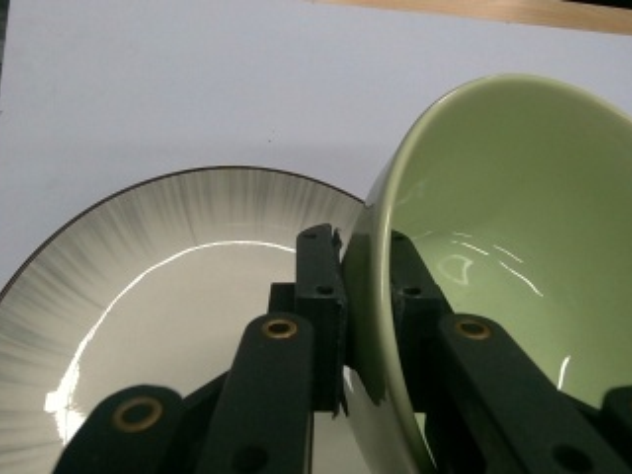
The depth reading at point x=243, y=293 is 19 centimetres.
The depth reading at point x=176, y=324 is 17 centimetres.
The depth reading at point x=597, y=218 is 13 centimetres.
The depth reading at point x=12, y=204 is 18 centimetres.
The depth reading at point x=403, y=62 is 32 centimetres.
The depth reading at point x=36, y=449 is 13 centimetres.
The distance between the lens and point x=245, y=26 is 29 centimetres.
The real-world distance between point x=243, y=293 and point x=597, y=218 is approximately 13 centimetres.
